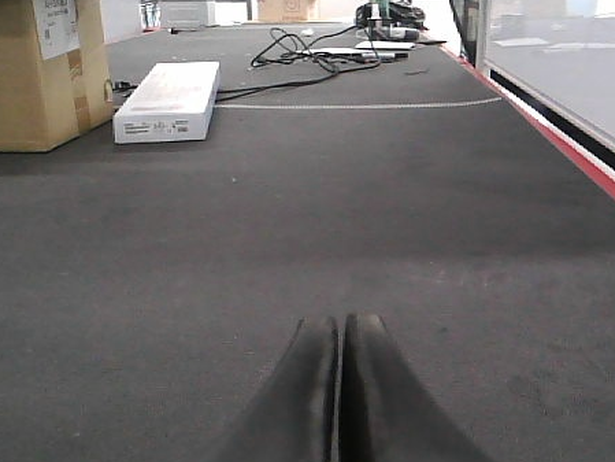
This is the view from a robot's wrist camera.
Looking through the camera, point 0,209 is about eighty centimetres away.
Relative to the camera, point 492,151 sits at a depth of ninety-seven centimetres.
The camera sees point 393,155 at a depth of ninety-seven centimetres.
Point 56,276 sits sixty-two centimetres from the camera.
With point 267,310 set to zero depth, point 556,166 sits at thirty-four centimetres.
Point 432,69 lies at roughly one hundred seventy-six centimetres from the camera.
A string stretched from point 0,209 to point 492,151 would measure sixty-five centimetres.
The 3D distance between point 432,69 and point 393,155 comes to eighty-eight centimetres.
